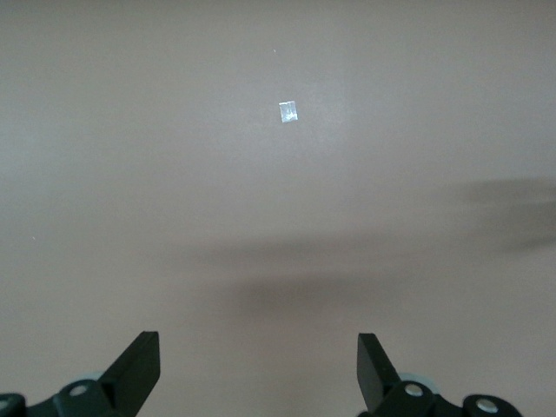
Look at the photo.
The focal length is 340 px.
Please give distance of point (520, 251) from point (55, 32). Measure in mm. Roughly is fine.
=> about 801 mm
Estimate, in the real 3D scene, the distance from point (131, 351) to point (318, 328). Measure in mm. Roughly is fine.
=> about 470 mm
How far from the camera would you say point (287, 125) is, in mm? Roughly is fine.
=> about 518 mm
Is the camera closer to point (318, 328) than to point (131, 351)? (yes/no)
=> no
